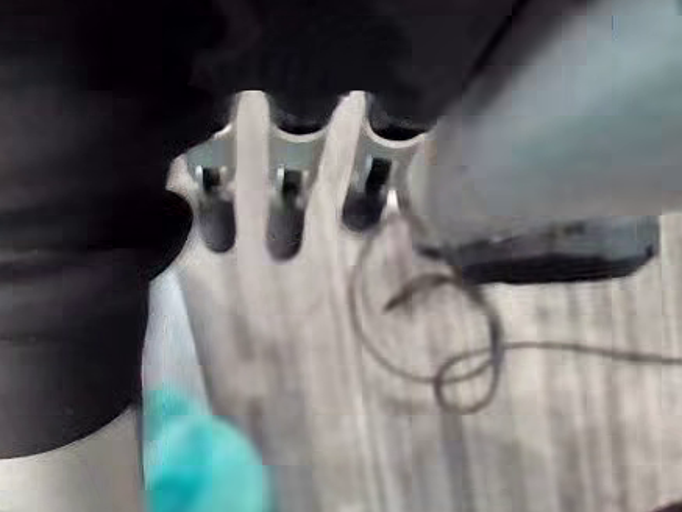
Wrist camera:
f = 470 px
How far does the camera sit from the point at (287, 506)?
Looks like 59.9 cm.
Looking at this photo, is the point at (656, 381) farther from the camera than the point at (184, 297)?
no
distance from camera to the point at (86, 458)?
It's roughly 5.4 cm from the lens.
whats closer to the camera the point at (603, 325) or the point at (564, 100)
The point at (564, 100), by the look of it.
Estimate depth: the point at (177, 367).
Close to 54.3 cm.
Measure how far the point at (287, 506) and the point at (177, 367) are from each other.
Somewhere around 24.7 cm.
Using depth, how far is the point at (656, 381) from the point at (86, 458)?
My estimate is 57.3 cm.
